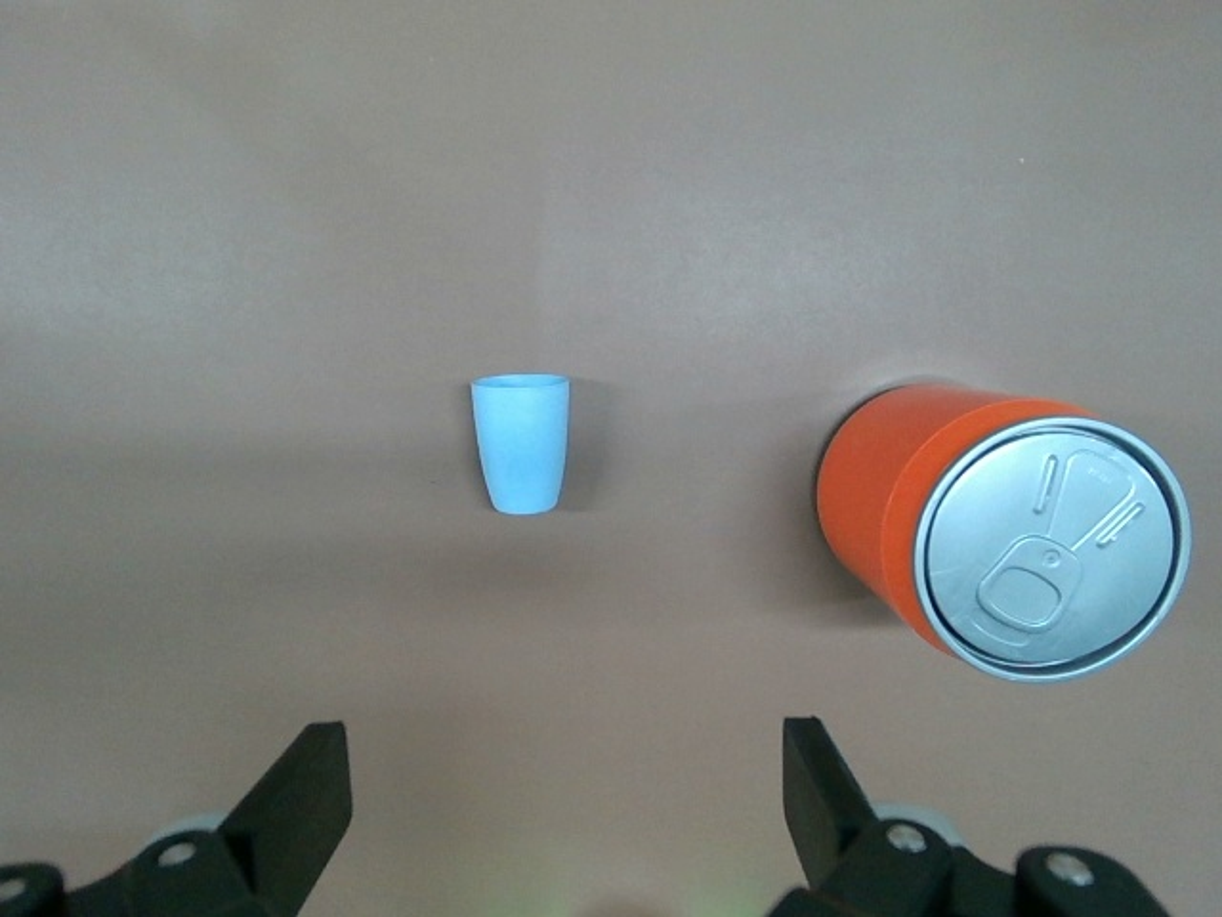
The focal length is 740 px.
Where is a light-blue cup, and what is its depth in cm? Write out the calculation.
Location: (524, 405)
Endpoints: (478, 444), (566, 444)
Size in the image = 566 - 478 = 88 px
Actual size ≈ 7.1 cm
Depth = focal length * actual size / size in the image = 740 * 7.1 / 88 = 59.7 cm
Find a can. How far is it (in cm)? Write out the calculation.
Location: (1016, 524)
Endpoints: (939, 648), (1063, 401)
Size in the image = sqrt((1063 - 939)^2 + (648 - 401)^2) = 276 px
Actual size ≈ 16.7 cm
Depth = focal length * actual size / size in the image = 740 * 16.7 / 276 = 44.8 cm
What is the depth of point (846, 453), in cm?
57.6
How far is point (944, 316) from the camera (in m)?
0.612
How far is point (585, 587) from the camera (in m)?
0.661
